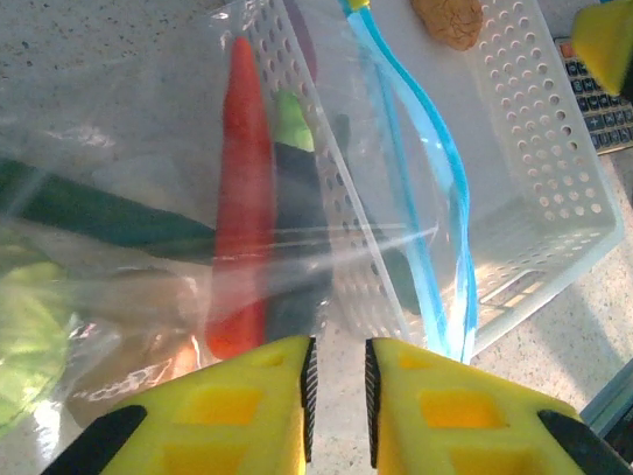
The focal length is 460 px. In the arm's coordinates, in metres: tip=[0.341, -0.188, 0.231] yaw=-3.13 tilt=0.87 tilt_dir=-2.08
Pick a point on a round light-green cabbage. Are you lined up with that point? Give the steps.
Round light-green cabbage: at (2, 346)
Going straight down, the gripper lands at: (167, 328)
Offset right in the picture ≈ -0.074 m
Offset up in the picture ≈ -0.005 m
Picture right, in the arm's axes = (cos(yaw), sin(yaw)) = (cos(-3.13), sin(-3.13)) = (-1.000, -0.012)
Picture up, in the arm's axes = (-sin(yaw), cos(yaw)) = (0.012, -1.000)
Move = offset right × picture right + offset up × picture up = -0.074 × (-1.000, -0.012) + (-0.005) × (0.012, -1.000) = (0.074, 0.006) m
Target = tip + move = (0.341, -0.188) + (0.074, 0.006) = (0.415, -0.182) m
Distance to move = √(0.074² + 0.006²) = 0.074 m
Lined up (within 0.02 m)? 0.074 ≥ 0.02, so no
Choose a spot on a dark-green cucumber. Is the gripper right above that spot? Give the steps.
Dark-green cucumber: at (67, 207)
Going straight down, the gripper lands at: (167, 328)
Offset right in the picture ≈ -0.060 m
Offset up in the picture ≈ 0.068 m
Picture right, in the arm's axes = (cos(yaw), sin(yaw)) = (cos(-3.13), sin(-3.13)) = (-1.000, -0.012)
Picture up, in the arm's axes = (-sin(yaw), cos(yaw)) = (0.012, -1.000)
Move = offset right × picture right + offset up × picture up = -0.060 × (-1.000, -0.012) + 0.068 × (0.012, -1.000) = (0.061, -0.067) m
Target = tip + move = (0.341, -0.188) + (0.061, -0.067) = (0.402, -0.255) m
Distance to move = √(0.061² + (-0.067)²) = 0.091 m
Lined up (within 0.02 m)? 0.091 ≥ 0.02, so no
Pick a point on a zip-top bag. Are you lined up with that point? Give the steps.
Zip-top bag: at (136, 113)
Going straight down, the gripper lands at: (167, 328)
Offset right in the picture ≈ -0.029 m
Offset up in the picture ≈ 0.133 m
Picture right, in the arm's axes = (cos(yaw), sin(yaw)) = (cos(-3.13), sin(-3.13)) = (-1.000, -0.012)
Picture up, in the arm's axes = (-sin(yaw), cos(yaw)) = (0.012, -1.000)
Move = offset right × picture right + offset up × picture up = -0.029 × (-1.000, -0.012) + 0.133 × (0.012, -1.000) = (0.031, -0.133) m
Target = tip + move = (0.341, -0.188) + (0.031, -0.133) = (0.372, -0.321) m
Distance to move = √(0.031² + (-0.133)²) = 0.137 m
Lined up (within 0.02 m)? 0.137 ≥ 0.02, so no
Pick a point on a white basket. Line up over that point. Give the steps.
White basket: at (546, 159)
Going straight down, the gripper lands at: (167, 328)
Offset right in the picture ≈ 0.321 m
Offset up in the picture ≈ 0.149 m
Picture right, in the arm's axes = (cos(yaw), sin(yaw)) = (cos(-3.13), sin(-3.13)) = (-1.000, -0.012)
Picture up, in the arm's axes = (-sin(yaw), cos(yaw)) = (0.012, -1.000)
Move = offset right × picture right + offset up × picture up = 0.321 × (-1.000, -0.012) + 0.149 × (0.012, -1.000) = (-0.319, -0.153) m
Target = tip + move = (0.341, -0.188) + (-0.319, -0.153) = (0.022, -0.341) m
Distance to move = √((-0.319)² + (-0.153)²) = 0.354 m
Lined up before moving (within 0.02 m)? 0.354 ≥ 0.02, so no
